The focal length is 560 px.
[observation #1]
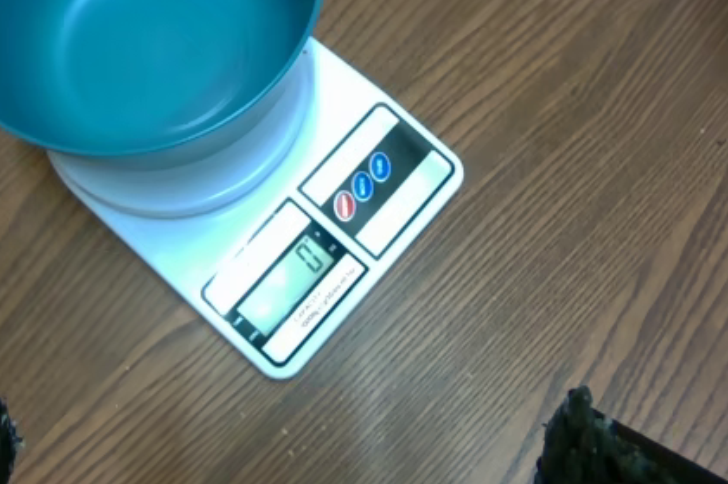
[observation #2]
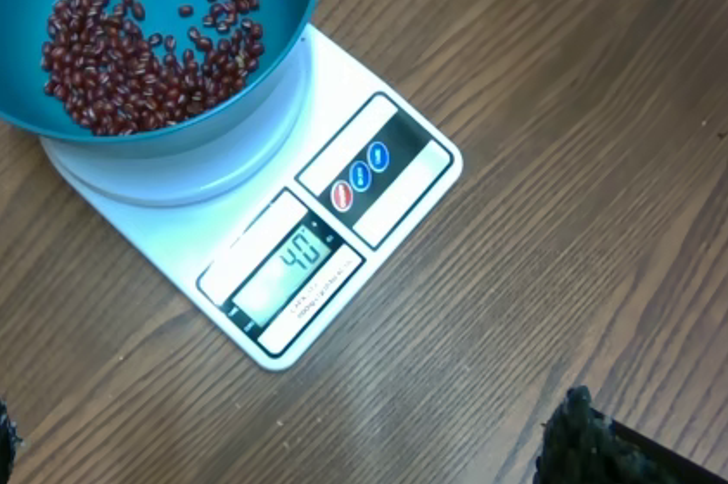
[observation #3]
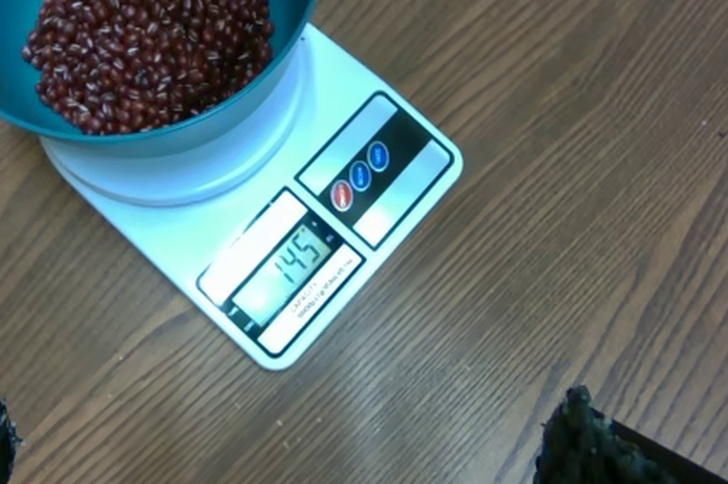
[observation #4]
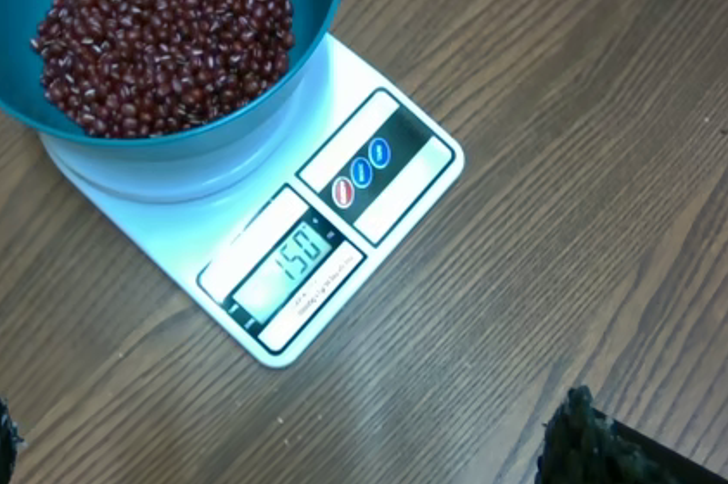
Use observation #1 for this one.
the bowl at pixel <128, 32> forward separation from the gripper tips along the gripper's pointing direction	0.24 meters
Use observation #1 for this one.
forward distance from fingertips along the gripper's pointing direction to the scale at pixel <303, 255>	0.18 meters
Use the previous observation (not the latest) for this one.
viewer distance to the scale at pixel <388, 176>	0.29 meters
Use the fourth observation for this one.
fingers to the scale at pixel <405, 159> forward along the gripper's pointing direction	0.21 meters
